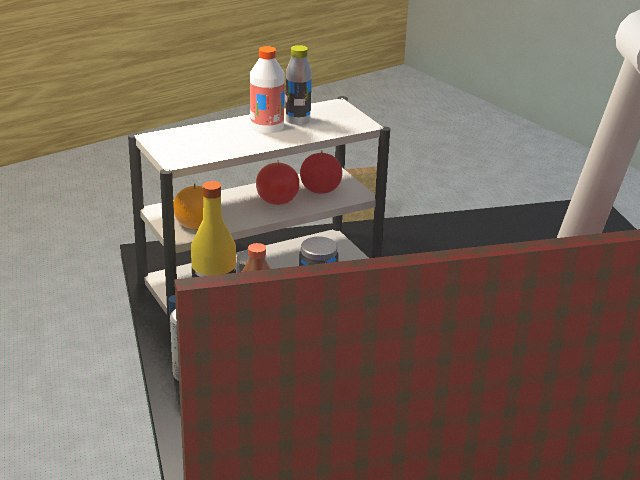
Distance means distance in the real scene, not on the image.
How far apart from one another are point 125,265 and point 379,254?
0.50m

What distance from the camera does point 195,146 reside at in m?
1.84

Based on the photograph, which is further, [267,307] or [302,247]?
[302,247]

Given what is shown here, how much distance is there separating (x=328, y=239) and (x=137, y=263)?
1.220ft

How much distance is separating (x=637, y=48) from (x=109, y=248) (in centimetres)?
267.1

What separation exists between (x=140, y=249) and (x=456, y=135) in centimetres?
297.4

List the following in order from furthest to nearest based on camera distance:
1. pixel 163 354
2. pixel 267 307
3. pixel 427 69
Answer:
pixel 427 69 → pixel 163 354 → pixel 267 307

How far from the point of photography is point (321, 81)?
17.149ft

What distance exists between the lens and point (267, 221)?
1.92m

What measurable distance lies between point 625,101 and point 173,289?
0.83 meters

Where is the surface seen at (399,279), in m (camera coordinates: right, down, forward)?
(0.075, 0.037, 0.994)

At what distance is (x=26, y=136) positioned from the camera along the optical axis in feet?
14.30

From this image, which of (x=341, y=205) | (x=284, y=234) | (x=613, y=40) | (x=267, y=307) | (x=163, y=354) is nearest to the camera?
(x=267, y=307)

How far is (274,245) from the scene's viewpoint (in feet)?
6.99

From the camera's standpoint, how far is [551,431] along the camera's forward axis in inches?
45.14

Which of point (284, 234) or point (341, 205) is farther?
point (284, 234)

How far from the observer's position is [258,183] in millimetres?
1943

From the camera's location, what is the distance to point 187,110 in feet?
15.75

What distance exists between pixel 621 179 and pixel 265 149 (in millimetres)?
617

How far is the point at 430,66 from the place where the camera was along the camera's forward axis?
5369 mm

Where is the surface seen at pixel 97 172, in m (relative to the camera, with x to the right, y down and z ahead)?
(-0.913, -0.277, 4.326)

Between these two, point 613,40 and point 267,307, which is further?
point 613,40

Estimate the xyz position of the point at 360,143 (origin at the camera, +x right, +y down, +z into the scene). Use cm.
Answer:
(17.9, -42.6, 464.9)
